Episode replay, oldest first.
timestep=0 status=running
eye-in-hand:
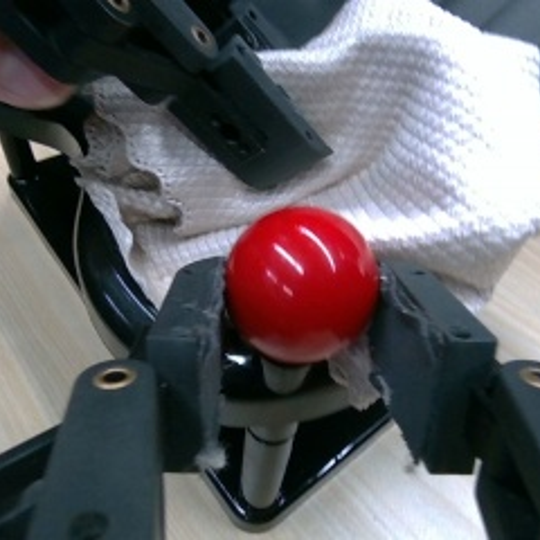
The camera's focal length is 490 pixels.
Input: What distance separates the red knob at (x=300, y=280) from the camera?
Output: Roughly 3.2 inches
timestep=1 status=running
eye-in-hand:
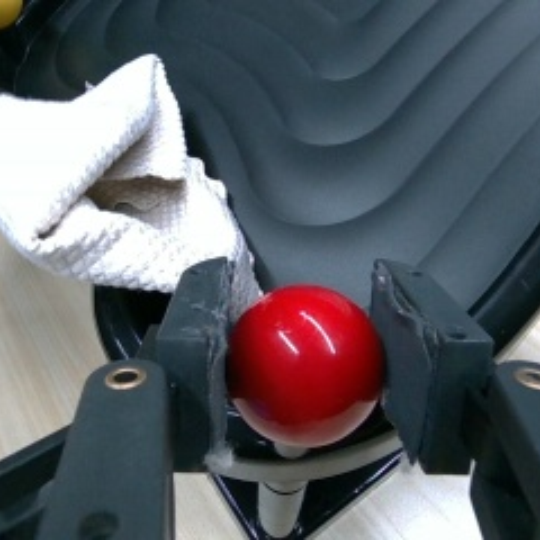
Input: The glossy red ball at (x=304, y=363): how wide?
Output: Roughly 1.1 inches
